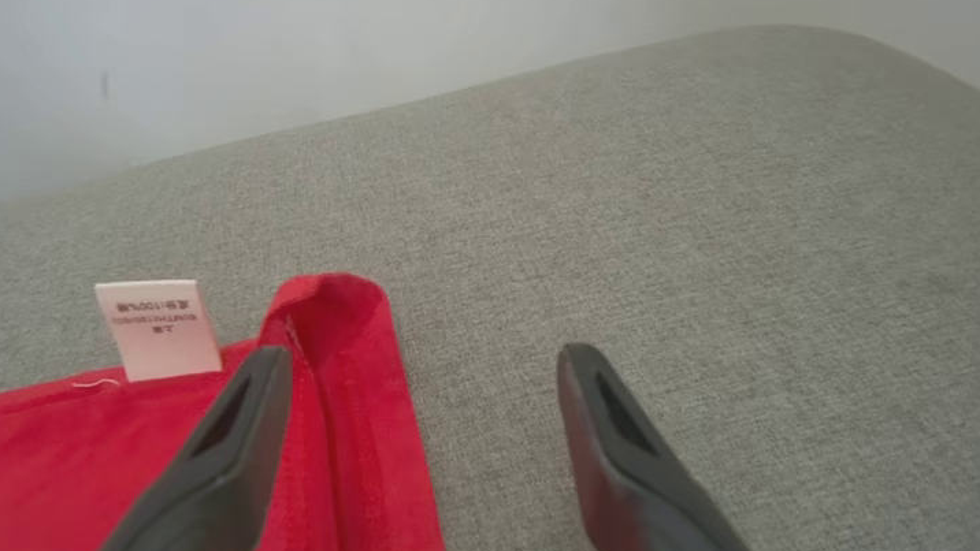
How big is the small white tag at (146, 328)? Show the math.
Physical span ≈ 2.6 cm
Opposite edges: (111, 333), (210, 320)
Span in pixels = √((210 − 111)² + (333 − 320)²) = 100 px
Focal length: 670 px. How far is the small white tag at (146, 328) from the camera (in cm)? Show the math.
Distance from the camera = focal length × physical span ÷ span in pixels = 670 × 2.6 ÷ 100 = 17.4 cm
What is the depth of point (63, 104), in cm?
45.1
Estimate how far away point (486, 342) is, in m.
0.19
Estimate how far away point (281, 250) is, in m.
0.23
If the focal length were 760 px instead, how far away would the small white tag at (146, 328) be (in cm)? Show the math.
Distance from the camera = focal length × physical span ÷ span in pixels = 760 × 2.6 ÷ 100 = 19.8 cm
